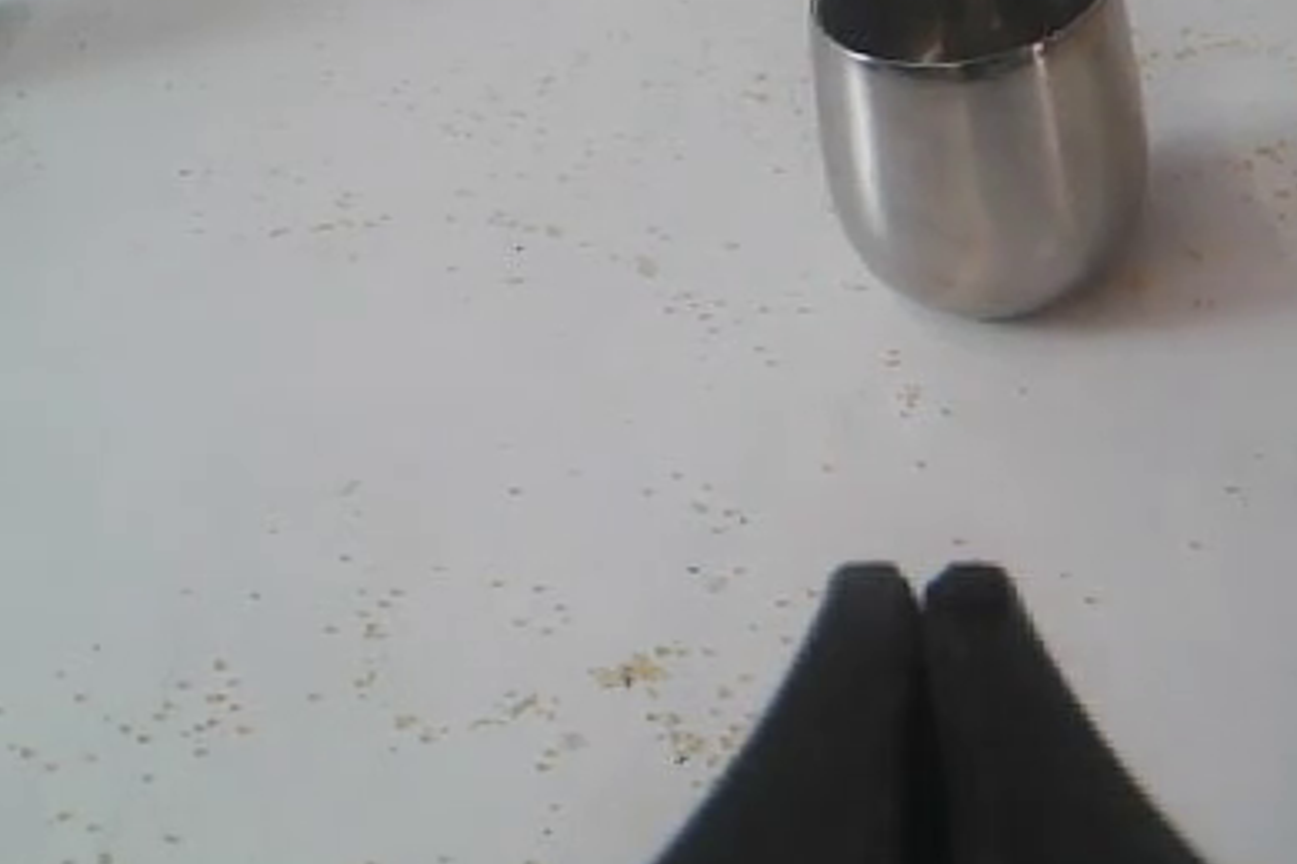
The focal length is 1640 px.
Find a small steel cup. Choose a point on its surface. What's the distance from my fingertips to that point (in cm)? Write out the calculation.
Where the fingertips would meet: at (918, 684), depth ~ 12.0 cm
Small steel cup: at (971, 28), depth ~ 39.1 cm
Ahead = object depth - fingertip depth = 39.1 - 12.0 = 27.1 cm
Right of the fingertips ~ 1.7 cm
Down from the fingertips ~ -8.4 cm
Total distance = sqrt(ahead**2 + right**2 + down**2) = sqrt(27.1**2 + 1.7**2 + (-8.4)**2) = 28.4 cm
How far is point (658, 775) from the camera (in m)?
0.289
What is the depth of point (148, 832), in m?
0.297
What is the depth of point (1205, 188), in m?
0.403
